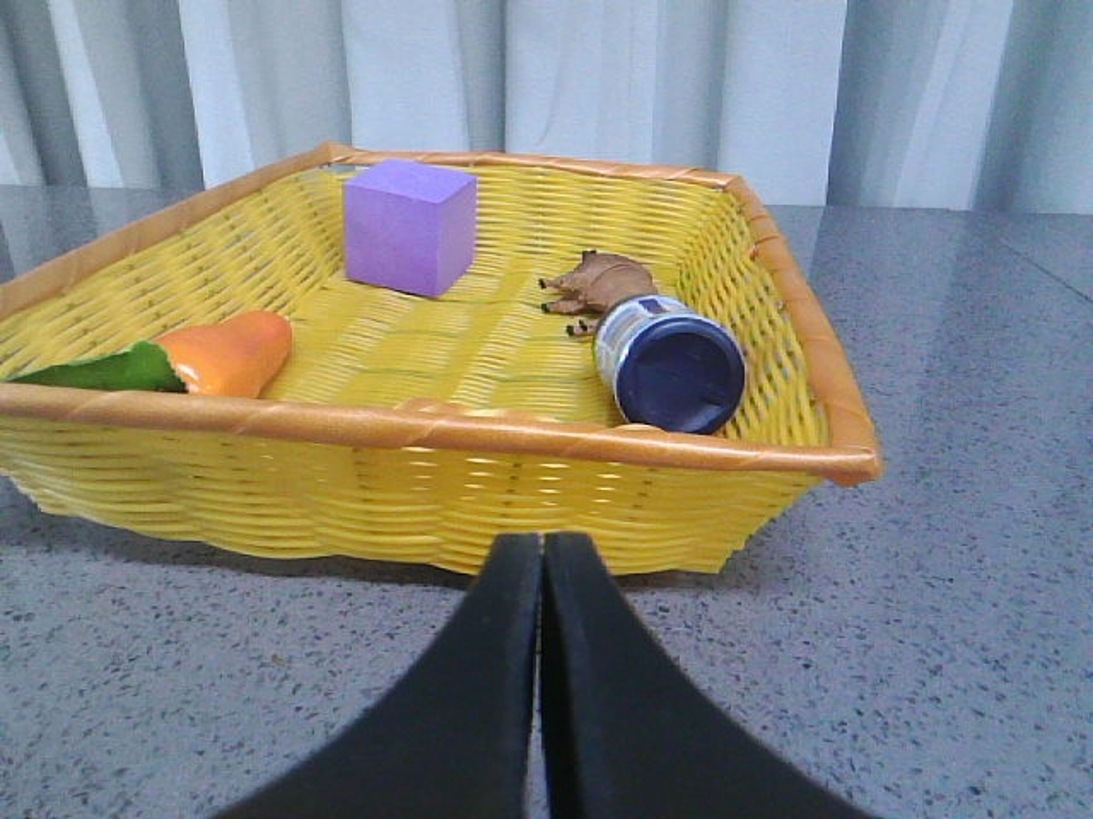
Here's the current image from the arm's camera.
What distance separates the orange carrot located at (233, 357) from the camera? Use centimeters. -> I'd say 33.3cm.
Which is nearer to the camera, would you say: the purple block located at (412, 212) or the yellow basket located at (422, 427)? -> the yellow basket
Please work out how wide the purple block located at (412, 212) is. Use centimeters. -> I'd estimate 8.0cm.
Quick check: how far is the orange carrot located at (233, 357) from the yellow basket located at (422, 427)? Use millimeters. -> That's roughly 149mm.
